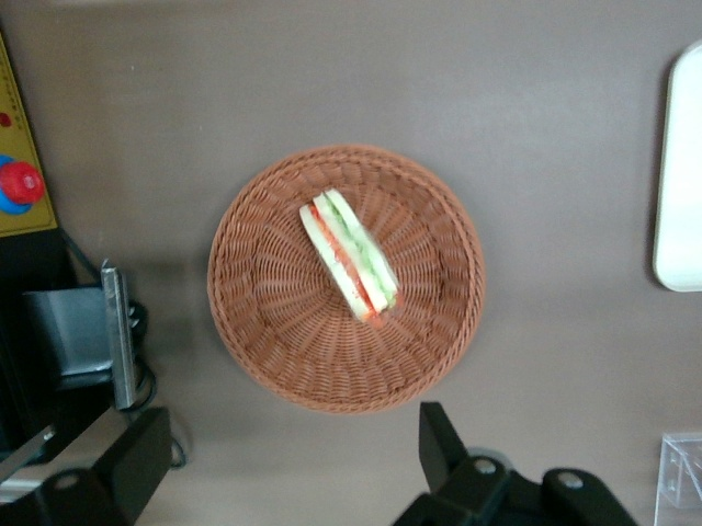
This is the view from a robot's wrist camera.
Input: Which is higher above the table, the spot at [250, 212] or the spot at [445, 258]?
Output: The spot at [250, 212]
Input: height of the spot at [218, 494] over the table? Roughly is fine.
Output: 0cm
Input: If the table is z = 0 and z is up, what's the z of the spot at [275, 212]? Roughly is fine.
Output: 2cm
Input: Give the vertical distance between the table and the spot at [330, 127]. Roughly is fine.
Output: 0cm
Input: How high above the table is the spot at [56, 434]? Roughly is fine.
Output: 11cm
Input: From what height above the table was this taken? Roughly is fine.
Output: 49cm
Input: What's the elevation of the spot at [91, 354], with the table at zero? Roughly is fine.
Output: 5cm
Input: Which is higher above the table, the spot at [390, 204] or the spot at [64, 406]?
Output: The spot at [64, 406]
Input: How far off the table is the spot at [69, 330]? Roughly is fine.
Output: 6cm
